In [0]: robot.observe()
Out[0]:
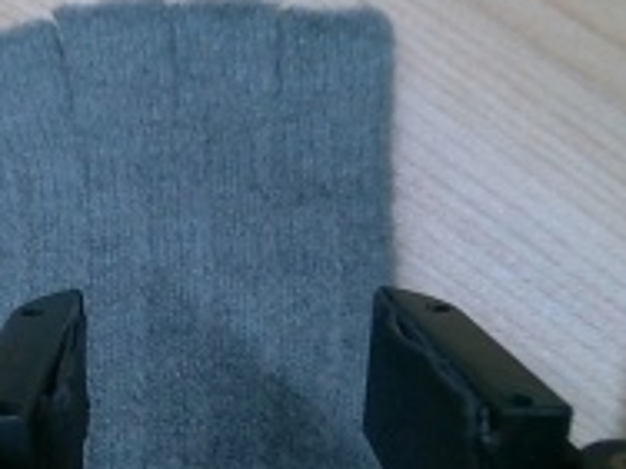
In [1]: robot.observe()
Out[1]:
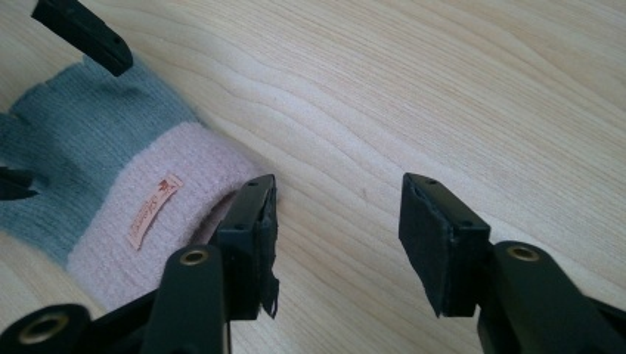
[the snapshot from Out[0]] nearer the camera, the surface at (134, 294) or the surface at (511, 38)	The surface at (134, 294)
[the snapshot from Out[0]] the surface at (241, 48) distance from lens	15.8 cm
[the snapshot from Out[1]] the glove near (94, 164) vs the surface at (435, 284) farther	The glove near (94, 164)
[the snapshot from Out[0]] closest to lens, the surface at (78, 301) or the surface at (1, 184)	The surface at (78, 301)
